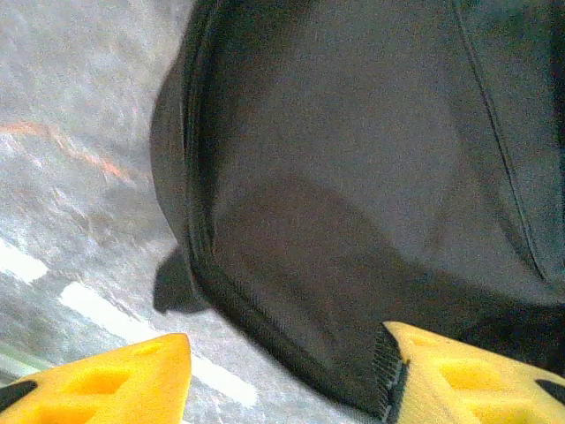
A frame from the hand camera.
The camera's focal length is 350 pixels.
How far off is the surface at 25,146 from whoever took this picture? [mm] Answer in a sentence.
The distance between the lens and the surface at 25,146 is 199 mm.

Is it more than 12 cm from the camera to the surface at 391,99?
yes

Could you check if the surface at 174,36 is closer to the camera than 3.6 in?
no

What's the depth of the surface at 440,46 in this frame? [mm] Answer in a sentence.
The distance between the lens and the surface at 440,46 is 218 mm.

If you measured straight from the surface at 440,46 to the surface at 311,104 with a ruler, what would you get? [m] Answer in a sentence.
A string stretched from the surface at 440,46 to the surface at 311,104 would measure 0.094 m.

